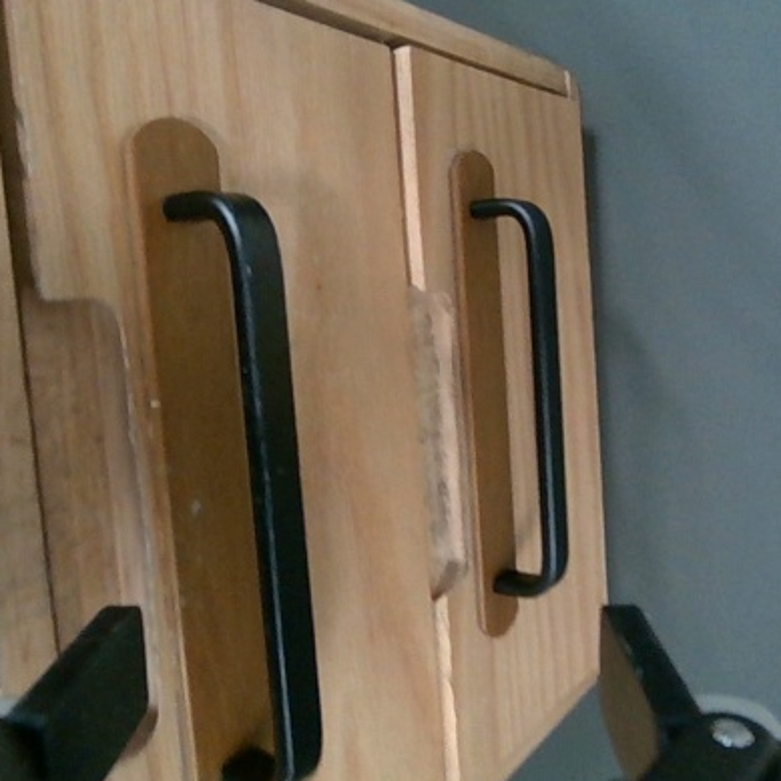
In the plane normal to the approach direction, the tool must move to align with the black handle at (264, 775) by 3 centimeters to the left and 7 centimeters down.
Along the tool axis, the black handle at (264, 775) sits beyond the tool tip by 5 centimeters.
